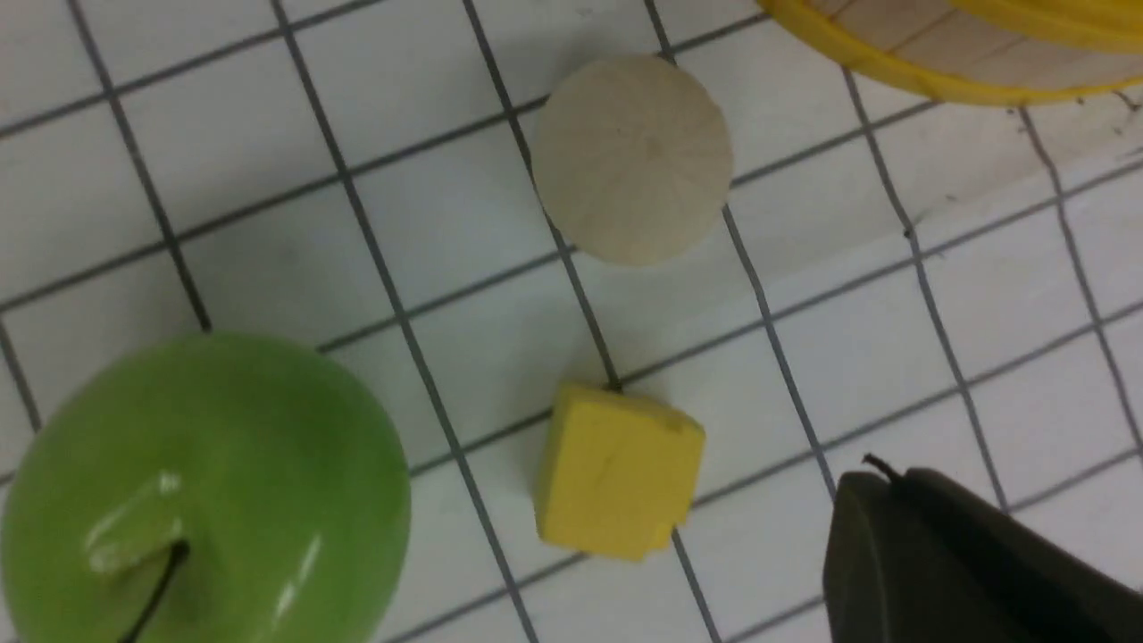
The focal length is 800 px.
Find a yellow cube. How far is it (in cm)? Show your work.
Location: (625, 443)
Opposite edges: (600, 555), (636, 398)
Size in pixels = sqrt((636 - 600)**2 + (555 - 398)**2) = 161 px
Actual size ~ 3.9 cm
Distance from the camera = focal length * actual size / size in pixels = 800 * 3.9 / 161 = 19.4 cm
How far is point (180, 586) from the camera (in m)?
0.155
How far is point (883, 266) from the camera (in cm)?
23.9
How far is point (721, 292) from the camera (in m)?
0.234
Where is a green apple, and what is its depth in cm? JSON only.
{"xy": [208, 510], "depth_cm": 15.4}
